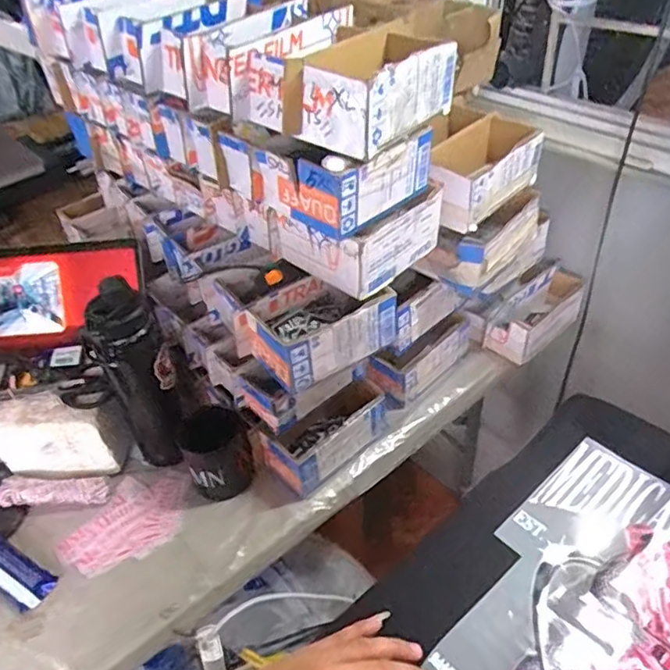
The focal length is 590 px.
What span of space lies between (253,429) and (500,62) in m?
0.719

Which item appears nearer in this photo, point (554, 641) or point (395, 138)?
point (554, 641)

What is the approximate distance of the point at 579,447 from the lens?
25.07 inches

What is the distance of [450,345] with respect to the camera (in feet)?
2.936

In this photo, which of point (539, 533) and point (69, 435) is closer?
point (539, 533)

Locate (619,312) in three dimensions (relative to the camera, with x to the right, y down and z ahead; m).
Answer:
(0.436, -0.034, 0.904)

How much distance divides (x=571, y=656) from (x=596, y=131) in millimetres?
749

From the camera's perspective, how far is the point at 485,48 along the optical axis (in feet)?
2.852

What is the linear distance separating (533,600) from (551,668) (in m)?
0.057

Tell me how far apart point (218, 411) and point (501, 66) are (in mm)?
726

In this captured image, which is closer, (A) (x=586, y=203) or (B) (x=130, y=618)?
(B) (x=130, y=618)

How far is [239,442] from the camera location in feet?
2.577

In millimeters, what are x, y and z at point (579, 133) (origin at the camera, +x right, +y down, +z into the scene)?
(380, -312, 921)

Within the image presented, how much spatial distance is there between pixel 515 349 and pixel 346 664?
578 millimetres

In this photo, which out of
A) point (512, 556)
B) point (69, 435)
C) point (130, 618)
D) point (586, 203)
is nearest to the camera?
point (512, 556)

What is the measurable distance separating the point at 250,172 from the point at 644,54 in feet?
3.325

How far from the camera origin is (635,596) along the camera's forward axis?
0.520 m

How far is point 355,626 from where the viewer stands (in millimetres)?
507

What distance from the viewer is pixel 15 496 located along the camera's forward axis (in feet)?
2.574

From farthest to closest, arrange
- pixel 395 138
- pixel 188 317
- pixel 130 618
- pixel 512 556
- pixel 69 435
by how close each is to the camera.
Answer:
pixel 188 317 → pixel 69 435 → pixel 130 618 → pixel 395 138 → pixel 512 556

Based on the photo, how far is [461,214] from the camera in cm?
75.7

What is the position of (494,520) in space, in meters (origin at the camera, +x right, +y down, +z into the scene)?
(0.156, 0.181, 0.576)

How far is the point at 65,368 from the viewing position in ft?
2.667
